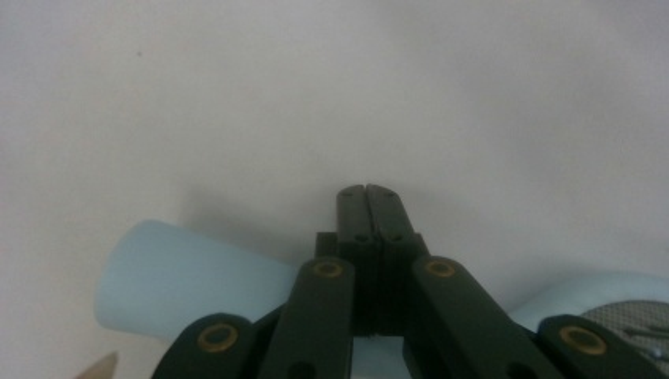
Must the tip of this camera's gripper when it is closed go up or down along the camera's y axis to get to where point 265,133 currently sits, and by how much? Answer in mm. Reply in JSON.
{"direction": "up", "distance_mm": 27}

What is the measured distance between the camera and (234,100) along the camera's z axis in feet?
0.374

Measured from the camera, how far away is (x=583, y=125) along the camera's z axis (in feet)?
0.365

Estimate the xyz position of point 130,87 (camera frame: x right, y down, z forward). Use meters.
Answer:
(-0.069, -0.035, 0.115)

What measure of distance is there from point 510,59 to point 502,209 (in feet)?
0.162

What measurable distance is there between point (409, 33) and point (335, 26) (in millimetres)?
25

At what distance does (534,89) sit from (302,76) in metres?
0.076

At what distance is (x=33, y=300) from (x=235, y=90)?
9.7 centimetres

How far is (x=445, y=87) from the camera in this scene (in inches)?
4.43

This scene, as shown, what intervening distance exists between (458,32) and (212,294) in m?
0.112

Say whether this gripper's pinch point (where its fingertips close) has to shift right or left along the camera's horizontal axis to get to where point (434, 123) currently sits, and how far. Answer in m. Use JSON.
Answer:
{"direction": "right", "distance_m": 0.024}

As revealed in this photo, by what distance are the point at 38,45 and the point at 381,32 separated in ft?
0.383

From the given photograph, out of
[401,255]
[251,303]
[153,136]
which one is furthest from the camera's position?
[153,136]

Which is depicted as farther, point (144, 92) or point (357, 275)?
point (144, 92)

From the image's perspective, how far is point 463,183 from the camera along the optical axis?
4.39 inches

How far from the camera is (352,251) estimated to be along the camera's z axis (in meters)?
0.075

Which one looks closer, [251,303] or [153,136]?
[251,303]

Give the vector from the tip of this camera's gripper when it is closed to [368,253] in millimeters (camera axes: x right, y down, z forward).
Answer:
(-1, 5, -38)

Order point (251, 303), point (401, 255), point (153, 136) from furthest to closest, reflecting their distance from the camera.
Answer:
1. point (153, 136)
2. point (251, 303)
3. point (401, 255)

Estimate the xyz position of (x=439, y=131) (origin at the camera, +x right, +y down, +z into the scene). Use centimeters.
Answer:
(3.5, -1.9, 11.2)

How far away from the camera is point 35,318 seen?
0.113 metres

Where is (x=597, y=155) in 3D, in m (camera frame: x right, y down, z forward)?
(0.086, -0.011, 0.111)

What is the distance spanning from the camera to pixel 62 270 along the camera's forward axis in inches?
4.45

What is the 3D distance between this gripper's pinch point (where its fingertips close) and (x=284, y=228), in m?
0.025

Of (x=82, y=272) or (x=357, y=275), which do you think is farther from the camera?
(x=82, y=272)

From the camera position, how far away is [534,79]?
11.2 cm

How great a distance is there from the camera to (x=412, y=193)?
0.112 m
